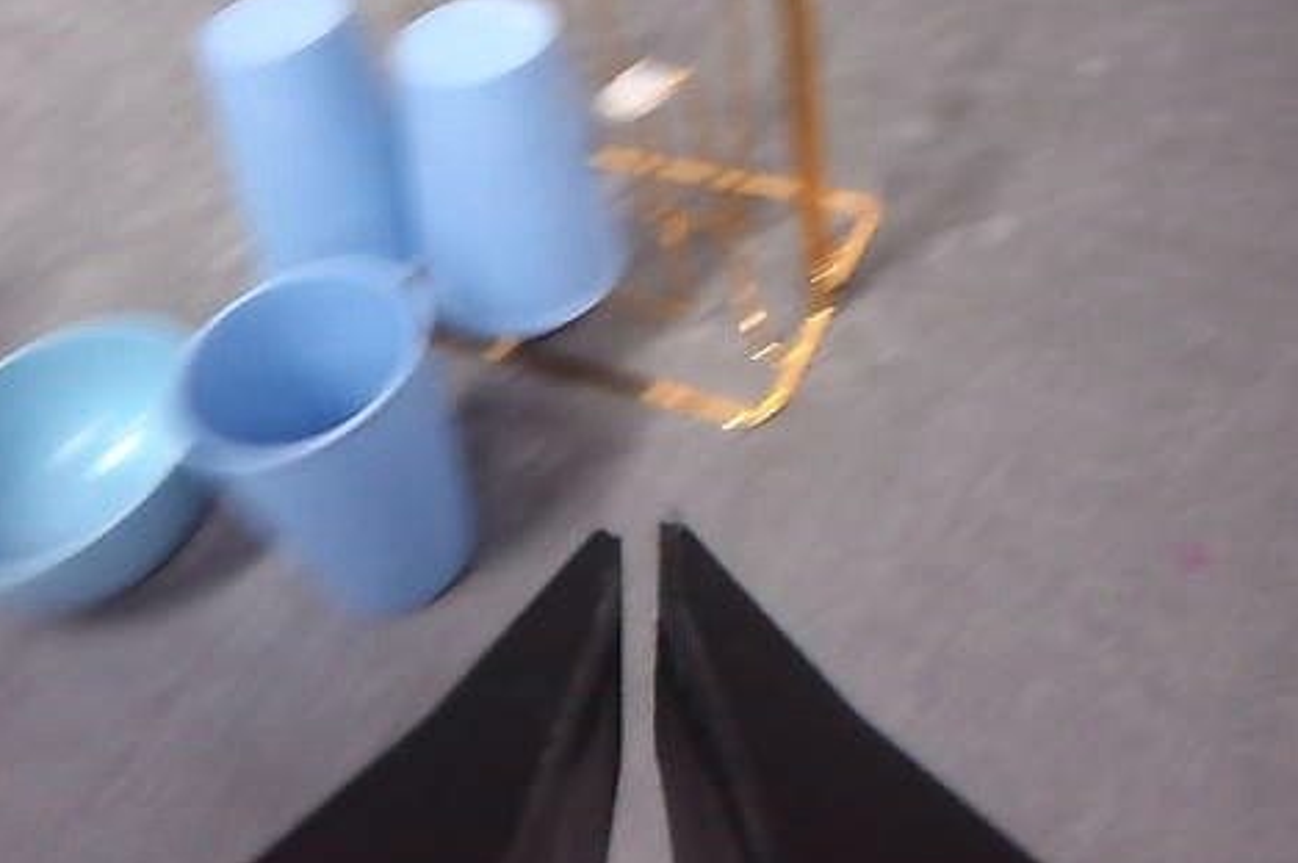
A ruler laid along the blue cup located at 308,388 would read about 12.5 cm.
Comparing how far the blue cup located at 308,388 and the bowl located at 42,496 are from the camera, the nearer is the blue cup.
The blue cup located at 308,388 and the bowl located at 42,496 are 15.2 cm apart.
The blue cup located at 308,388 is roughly 7.9 cm across.
